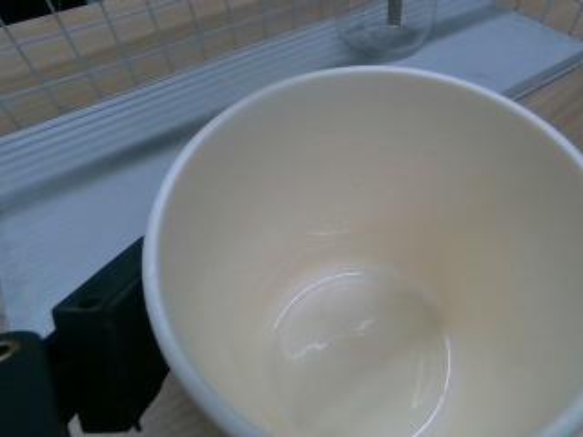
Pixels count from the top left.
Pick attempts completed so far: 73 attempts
(1) What's the depth of the cup near (x=379, y=254) in this frame in m?
Solution: It's roughly 0.136 meters from the lens.
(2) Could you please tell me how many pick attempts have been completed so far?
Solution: 73 attempts
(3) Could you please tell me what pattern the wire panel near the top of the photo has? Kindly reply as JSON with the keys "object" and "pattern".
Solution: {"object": "wire panel", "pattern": "grid"}
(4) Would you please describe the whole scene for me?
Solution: A round, cream-coloured container with a glossy inside fills much of the view, seen from above at an angle. A dark gripper part is at the lower left, next to the container's rim. Behind it are a pale grey ridged strip, a clear round object and some wire mesh, with a wood-toned surface in view.
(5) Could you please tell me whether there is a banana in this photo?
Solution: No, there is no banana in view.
